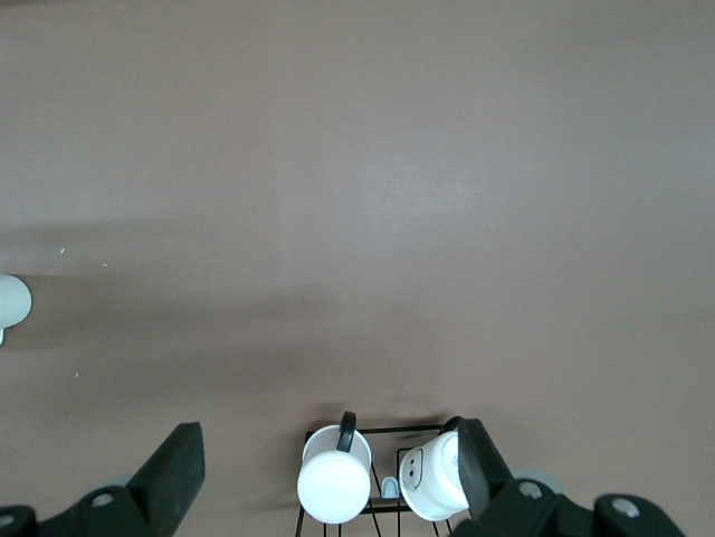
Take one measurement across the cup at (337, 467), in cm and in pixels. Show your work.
Actual span ≈ 7.9 cm
Opposite edges: (301, 466), (368, 468)
Span in pixels = √((368 − 301)² + (468 − 466)²) = 67 px
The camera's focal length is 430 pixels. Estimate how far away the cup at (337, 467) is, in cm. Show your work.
Depth = focal length × actual span / span in pixels = 430 × 7.9 / 67 = 50.7 cm
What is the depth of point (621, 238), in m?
0.644
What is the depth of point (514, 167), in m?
0.632
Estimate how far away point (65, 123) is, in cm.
61.2
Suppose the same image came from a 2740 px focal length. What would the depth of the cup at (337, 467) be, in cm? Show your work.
Depth = focal length × actual span / span in pixels = 2740 × 7.9 / 67 = 323.1 cm
